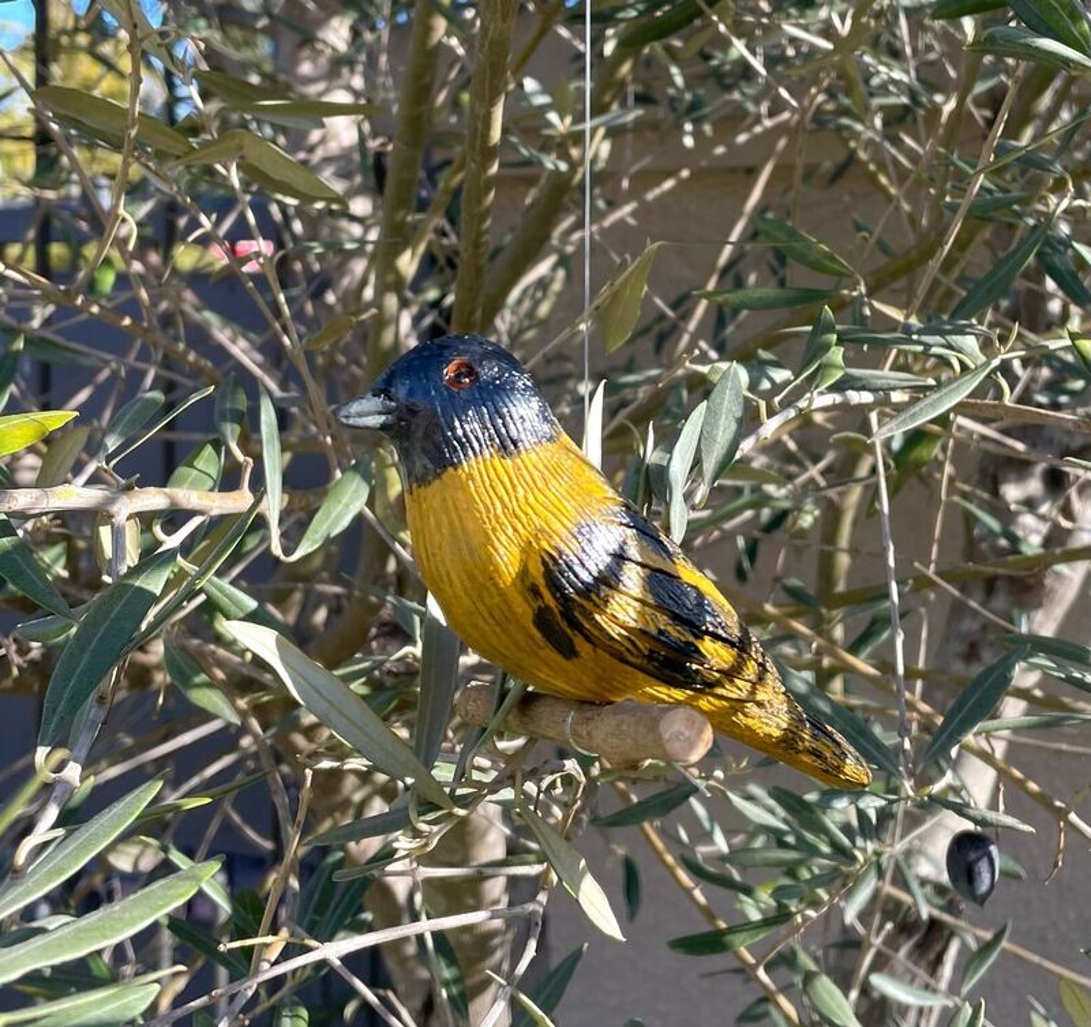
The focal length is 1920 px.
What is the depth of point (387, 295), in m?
0.654
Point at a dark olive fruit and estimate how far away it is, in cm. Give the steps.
Position in the image: (973, 865)
Endpoints: (968, 831), (978, 904)
Span in the image = √((978 - 968)² + (904 - 831)²) = 74 px
Physical span ≈ 2.0 cm
Depth = focal length · physical span / span in the image = 1920 · 2.0 / 74 = 51.9 cm
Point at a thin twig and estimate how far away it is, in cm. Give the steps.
Position in the image: (341, 952)
Endpoints: (150, 1023), (532, 903)
Span in the image = √((532 - 150)² + (1023 - 903)²) = 400 px
Physical span ≈ 8.3 cm
Depth = focal length · physical span / span in the image = 1920 · 8.3 / 400 = 39.8 cm
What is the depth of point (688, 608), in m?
0.415
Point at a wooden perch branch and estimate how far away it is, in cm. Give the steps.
Position in the image: (600, 726)
Endpoints: (456, 704), (709, 742)
Span in the image = √((709 - 456)² + (742 - 704)²) = 256 px
Physical span ≈ 5.4 cm
Depth = focal length · physical span / span in the image = 1920 · 5.4 / 256 = 40.5 cm
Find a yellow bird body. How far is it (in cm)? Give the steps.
Position in the image: (576, 566)
Endpoints: (375, 390), (866, 783)
Span in the image = √((866 - 375)² + (783 - 390)²) = 629 px
Physical span ≈ 13.7 cm
Depth = focal length · physical span / span in the image = 1920 · 13.7 / 629 = 41.8 cm
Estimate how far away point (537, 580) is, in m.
0.408
